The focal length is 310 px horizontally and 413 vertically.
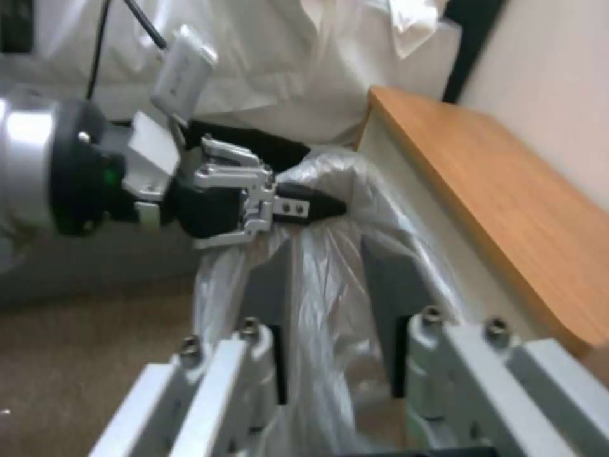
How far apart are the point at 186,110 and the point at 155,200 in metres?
0.051

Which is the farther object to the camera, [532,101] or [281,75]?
[532,101]

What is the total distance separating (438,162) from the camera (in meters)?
0.381

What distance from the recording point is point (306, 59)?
16.84 inches

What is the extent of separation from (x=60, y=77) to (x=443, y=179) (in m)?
0.453

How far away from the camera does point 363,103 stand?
0.576 meters

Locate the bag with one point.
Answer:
(330, 331)

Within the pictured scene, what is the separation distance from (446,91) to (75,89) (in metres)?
0.689

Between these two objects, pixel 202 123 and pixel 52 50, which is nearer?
pixel 52 50

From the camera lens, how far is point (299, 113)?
532mm

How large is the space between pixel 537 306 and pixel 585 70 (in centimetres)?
42.0

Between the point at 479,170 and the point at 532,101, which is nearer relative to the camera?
the point at 479,170

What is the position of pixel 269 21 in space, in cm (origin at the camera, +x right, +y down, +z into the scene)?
(-4.8, -20.4, 40.2)

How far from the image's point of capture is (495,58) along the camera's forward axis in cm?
62.8

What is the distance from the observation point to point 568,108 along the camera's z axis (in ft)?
1.706

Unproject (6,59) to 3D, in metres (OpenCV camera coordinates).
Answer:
(-0.321, -0.135, 0.327)

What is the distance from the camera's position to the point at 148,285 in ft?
2.121

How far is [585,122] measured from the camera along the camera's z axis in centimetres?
50.2
